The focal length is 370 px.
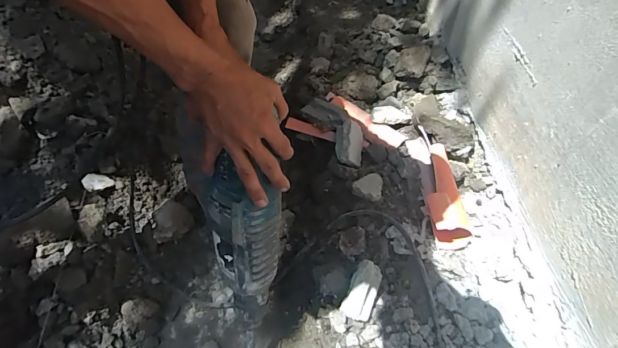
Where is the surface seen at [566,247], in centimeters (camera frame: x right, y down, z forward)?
(35.4, 10.0, 50.4)

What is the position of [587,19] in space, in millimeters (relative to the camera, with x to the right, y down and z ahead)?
(345, -192, 455)

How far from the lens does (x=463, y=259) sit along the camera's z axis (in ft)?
1.994

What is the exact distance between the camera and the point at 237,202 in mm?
424

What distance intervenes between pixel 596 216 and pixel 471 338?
0.764ft

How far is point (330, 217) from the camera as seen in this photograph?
2.280 feet

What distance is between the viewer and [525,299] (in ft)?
1.811

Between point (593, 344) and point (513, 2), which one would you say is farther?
point (513, 2)

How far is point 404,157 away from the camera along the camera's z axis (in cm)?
72.8

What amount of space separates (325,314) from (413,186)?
0.950 ft

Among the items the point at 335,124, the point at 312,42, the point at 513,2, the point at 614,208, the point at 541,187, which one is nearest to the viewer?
the point at 614,208

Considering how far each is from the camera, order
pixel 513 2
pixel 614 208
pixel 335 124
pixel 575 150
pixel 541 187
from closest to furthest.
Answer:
pixel 614 208
pixel 575 150
pixel 541 187
pixel 513 2
pixel 335 124

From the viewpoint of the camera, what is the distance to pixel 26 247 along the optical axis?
0.603 meters

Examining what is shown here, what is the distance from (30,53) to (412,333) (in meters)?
0.870

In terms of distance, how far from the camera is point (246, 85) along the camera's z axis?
370mm

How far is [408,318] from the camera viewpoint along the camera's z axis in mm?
550

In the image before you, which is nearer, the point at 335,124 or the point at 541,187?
the point at 541,187

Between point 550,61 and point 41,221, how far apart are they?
2.746 ft

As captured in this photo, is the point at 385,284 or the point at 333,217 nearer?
the point at 385,284

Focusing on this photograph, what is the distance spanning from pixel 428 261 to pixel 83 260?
1.907ft

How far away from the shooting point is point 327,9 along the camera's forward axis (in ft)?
3.699

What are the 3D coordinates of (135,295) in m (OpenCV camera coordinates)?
(-0.312, 0.219, 0.660)

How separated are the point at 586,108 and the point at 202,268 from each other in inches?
26.47
